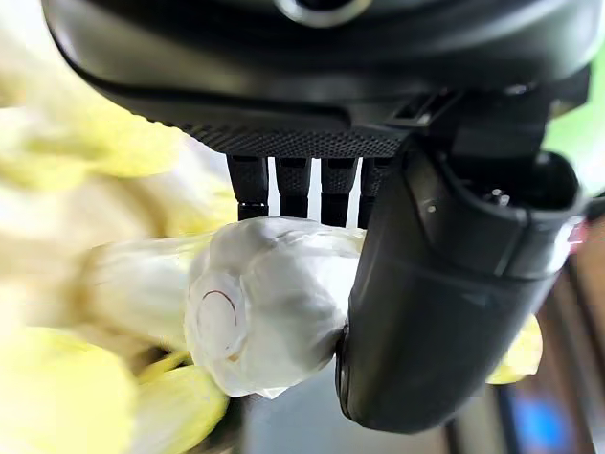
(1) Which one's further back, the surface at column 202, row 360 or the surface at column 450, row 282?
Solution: surface at column 202, row 360
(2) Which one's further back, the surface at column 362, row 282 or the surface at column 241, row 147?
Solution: surface at column 241, row 147
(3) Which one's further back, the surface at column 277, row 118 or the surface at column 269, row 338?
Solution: surface at column 269, row 338
